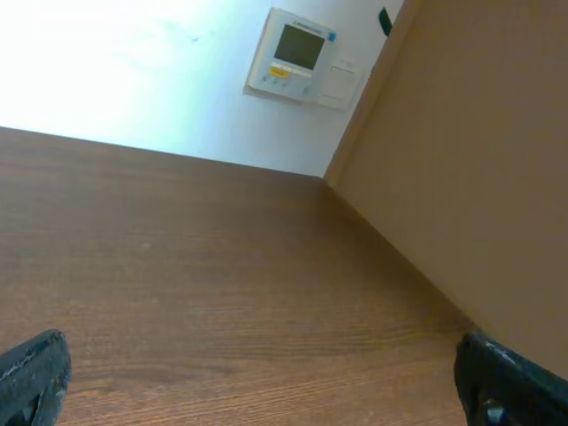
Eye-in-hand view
Prompt: How far off is the surface at (253, 58) from whoever took this picture? A rough figure will do. Tell me briefly.
Response: 24 inches.

Prompt: What's the depth to the surface at (320, 391)? A rough figure will do. Tell me briefly.
Response: Around 13 inches.

Prompt: Judging from the image, how far is the surface at (320, 391) from the surface at (246, 109)? A rough figure will do. Tell me briefly.
Response: approx 19 inches

Prompt: Given the surface at (471, 115) and the surface at (407, 406), return the one closer to the camera. Answer in a sentence.
Response: The closer one is the surface at (407, 406).

Prompt: What's the depth of the surface at (246, 109) in this frame? A rough figure will do. Tell me briefly.
Response: Estimated at 26 inches.

Prompt: Estimate depth: the surface at (331, 277). A rough figure will do. Answer in a sentence.
Response: The depth is 20 inches.

Prompt: The surface at (257, 256) closer than 30 inches to the lens? Reply YES or NO.
Response: YES.

Prompt: How far off is the surface at (253, 58) from the surface at (407, 406)? A rough figure will do. Answer in a sentence.
Response: It's about 21 inches.

